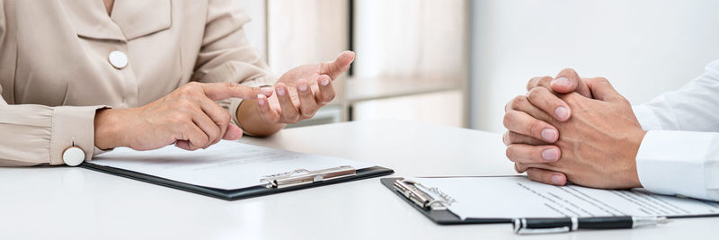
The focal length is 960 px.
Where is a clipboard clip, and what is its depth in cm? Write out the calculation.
Position in the image: (307, 176)
Endpoints: (261, 181), (356, 170)
Apparent size = sqrt((356 - 261)**2 + (181 - 170)**2) = 96 px
Physical size ~ 9.7 cm
Depth = focal length * physical size / apparent size = 960 * 9.7 / 96 = 97.0 cm
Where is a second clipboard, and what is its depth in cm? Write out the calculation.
Position in the image: (430, 204)
Endpoints: (379, 180), (510, 222)
Apparent size = sqrt((510 - 379)**2 + (222 - 180)**2) = 138 px
Physical size ~ 12.6 cm
Depth = focal length * physical size / apparent size = 960 * 12.6 / 138 = 87.7 cm
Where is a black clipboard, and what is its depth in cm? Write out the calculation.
Position in the image: (235, 191)
Endpoints: (82, 164), (392, 173)
Apparent size = sqrt((392 - 82)**2 + (173 - 164)**2) = 310 px
Physical size ~ 30.2 cm
Depth = focal length * physical size / apparent size = 960 * 30.2 / 310 = 93.5 cm
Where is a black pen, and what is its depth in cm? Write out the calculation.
Position in the image: (582, 223)
Endpoints: (514, 226), (667, 219)
Apparent size = sqrt((667 - 514)**2 + (226 - 219)**2) = 153 px
Physical size ~ 13.0 cm
Depth = focal length * physical size / apparent size = 960 * 13.0 / 153 = 81.6 cm
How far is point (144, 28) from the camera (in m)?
1.351
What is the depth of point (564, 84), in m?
1.050
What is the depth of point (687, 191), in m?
0.930
